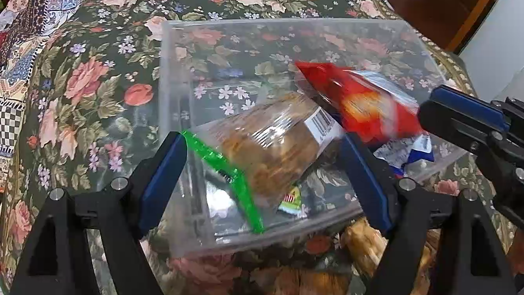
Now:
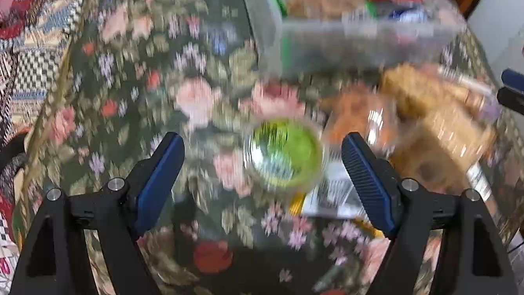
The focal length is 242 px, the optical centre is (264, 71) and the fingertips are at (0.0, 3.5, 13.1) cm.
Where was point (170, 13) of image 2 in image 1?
[91, 133]
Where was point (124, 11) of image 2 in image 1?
[54, 112]
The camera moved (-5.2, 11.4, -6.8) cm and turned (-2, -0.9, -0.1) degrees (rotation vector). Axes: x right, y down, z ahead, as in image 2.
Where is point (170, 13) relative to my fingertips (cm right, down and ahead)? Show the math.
In image 1: (91, 133)
Lens distortion: too large to triangulate
Estimated depth: about 24.9 cm
Right of the camera: about -10.5 cm
Down from the camera: about -6.4 cm
From the fingertips = (right, down, depth) - fingertips = (-10.5, -6.4, 24.9) - (0.0, 3.5, 13.1) = (-10.5, -9.9, 11.8) cm
If I closed now, would that point be between the fingertips? no
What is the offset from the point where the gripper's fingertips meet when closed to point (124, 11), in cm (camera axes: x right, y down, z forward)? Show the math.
In image 1: (54, 112)
Lens distortion: too large to triangulate
Estimated depth: about 26.2 cm
Right of the camera: about -17.7 cm
Down from the camera: about -7.5 cm
From the fingertips = (right, down, depth) - fingertips = (-17.7, -7.5, 26.2) - (0.0, 3.5, 13.1) = (-17.7, -11.0, 13.1) cm
If I closed now, would that point be between the fingertips? no
